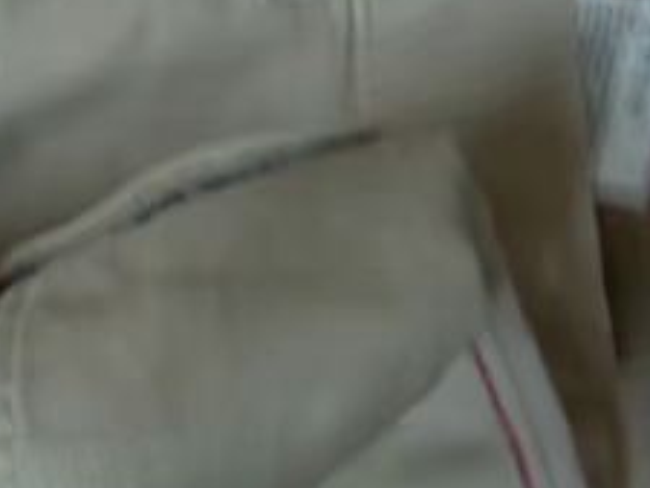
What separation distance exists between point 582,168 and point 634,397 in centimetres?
4.6

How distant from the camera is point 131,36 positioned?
0.194 meters

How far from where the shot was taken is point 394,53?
0.606 ft

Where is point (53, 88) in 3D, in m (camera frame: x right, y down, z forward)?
(-0.059, -0.034, 0.198)

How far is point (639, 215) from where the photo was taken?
0.186 metres

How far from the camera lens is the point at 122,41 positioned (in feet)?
0.637

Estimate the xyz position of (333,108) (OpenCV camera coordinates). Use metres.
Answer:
(0.001, -0.026, 0.186)

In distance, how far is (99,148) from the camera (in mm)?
199

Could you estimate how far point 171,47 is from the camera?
19.3 centimetres

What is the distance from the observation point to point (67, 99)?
0.652 ft

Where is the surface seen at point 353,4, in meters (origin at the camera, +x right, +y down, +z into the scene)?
(0.005, -0.046, 0.185)

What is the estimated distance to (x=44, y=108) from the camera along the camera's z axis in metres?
0.200

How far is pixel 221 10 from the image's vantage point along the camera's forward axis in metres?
0.190
